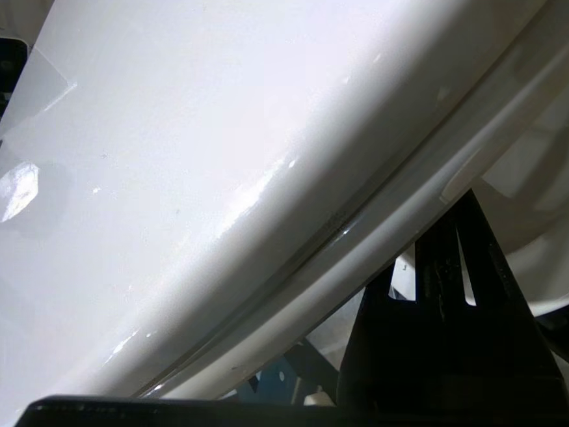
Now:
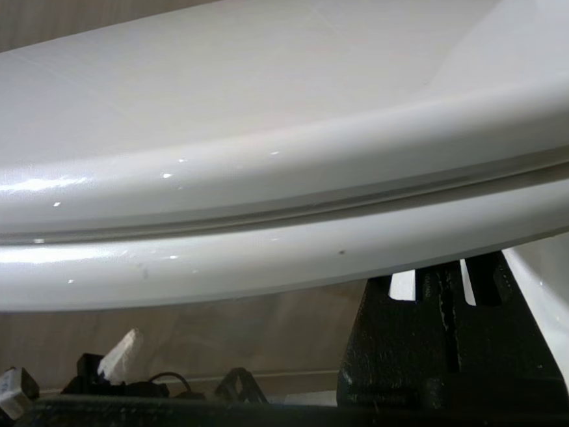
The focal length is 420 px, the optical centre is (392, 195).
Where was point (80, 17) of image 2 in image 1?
out of view
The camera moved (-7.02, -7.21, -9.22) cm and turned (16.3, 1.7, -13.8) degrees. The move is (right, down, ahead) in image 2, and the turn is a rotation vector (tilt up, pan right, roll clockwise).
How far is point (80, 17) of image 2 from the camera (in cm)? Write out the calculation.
Same point in image 1: out of view, so can't triangulate
Estimated depth ≈ 53.4 cm
